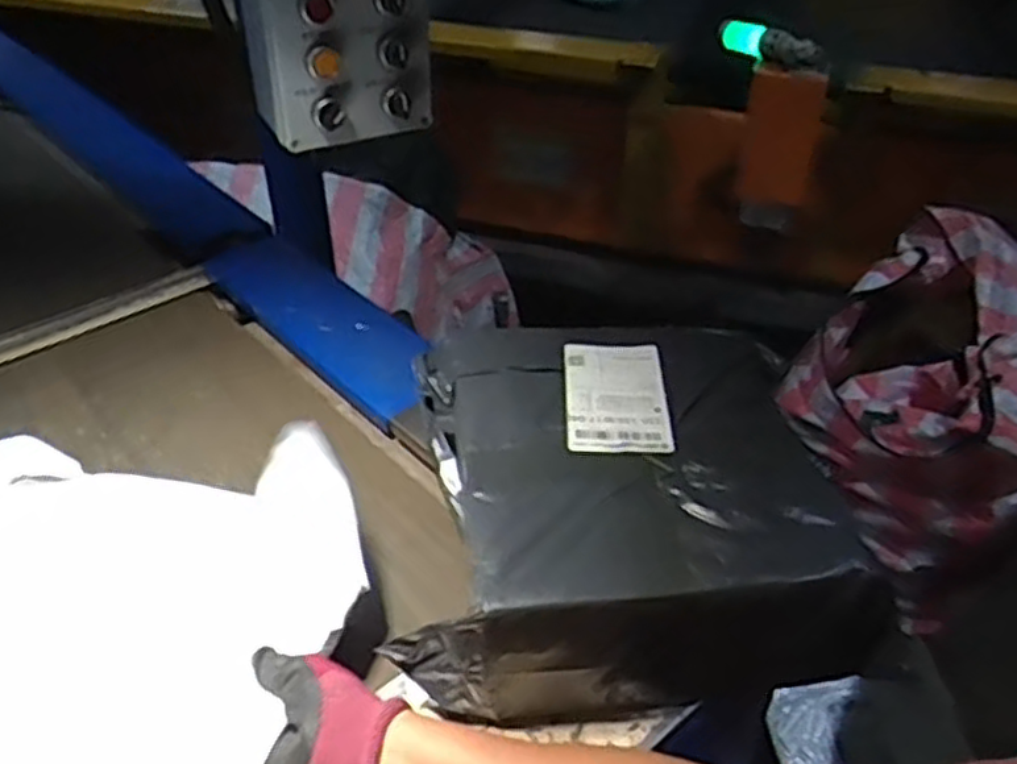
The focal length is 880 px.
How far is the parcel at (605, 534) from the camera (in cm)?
67.2
